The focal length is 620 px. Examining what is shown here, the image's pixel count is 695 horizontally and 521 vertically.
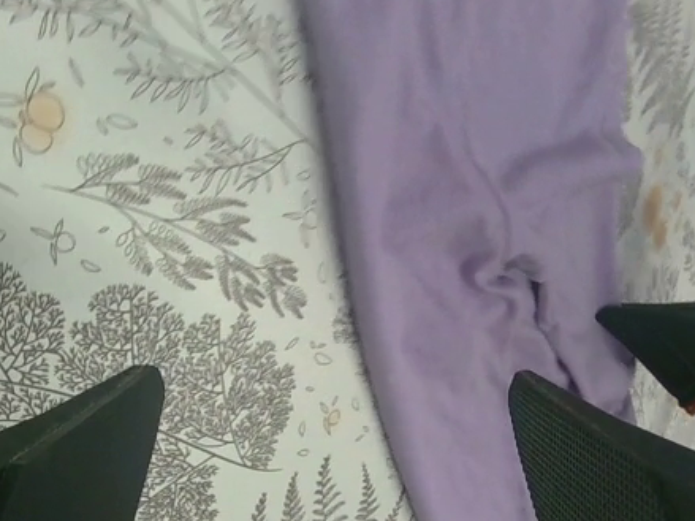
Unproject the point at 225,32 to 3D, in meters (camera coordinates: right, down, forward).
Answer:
(-0.040, -0.074, 0.205)

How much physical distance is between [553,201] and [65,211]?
10.78 inches

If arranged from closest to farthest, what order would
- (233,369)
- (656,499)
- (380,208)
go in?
1. (656,499)
2. (233,369)
3. (380,208)

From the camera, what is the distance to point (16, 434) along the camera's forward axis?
9.5cm

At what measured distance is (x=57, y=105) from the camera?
0.173 meters

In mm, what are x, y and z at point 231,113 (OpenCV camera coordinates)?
(-39, -49, 213)

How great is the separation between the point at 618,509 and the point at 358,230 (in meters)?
0.182

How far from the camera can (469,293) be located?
1.076 ft

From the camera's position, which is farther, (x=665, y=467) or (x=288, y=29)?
(x=288, y=29)

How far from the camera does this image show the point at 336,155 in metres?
0.248

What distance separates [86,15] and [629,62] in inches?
14.32

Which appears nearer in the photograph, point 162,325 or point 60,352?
point 60,352

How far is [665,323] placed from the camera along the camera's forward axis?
43.6 centimetres

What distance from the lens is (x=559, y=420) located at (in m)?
0.113

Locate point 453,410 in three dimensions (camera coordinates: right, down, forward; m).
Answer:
(0.059, 0.084, 0.343)

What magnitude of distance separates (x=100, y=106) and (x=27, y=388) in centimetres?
8.6

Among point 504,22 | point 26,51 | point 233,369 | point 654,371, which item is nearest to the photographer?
point 26,51

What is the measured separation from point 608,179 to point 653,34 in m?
0.116

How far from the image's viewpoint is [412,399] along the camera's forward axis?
309mm

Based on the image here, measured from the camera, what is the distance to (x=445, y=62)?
279mm

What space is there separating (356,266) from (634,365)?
1.058ft

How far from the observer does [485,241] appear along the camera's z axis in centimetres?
32.0

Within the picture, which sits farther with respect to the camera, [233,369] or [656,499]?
[233,369]
